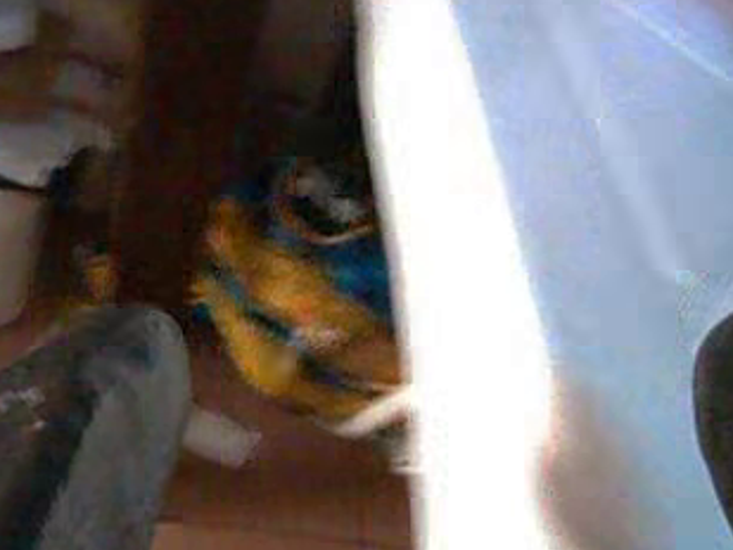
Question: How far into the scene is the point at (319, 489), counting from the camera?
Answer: Approx. 93.7 cm.

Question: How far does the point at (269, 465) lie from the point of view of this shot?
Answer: Approx. 93.8 cm.

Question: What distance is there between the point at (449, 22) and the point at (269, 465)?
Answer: Approx. 75.8 cm.

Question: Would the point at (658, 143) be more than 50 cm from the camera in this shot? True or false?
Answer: False.

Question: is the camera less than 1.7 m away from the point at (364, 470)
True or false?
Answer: True.

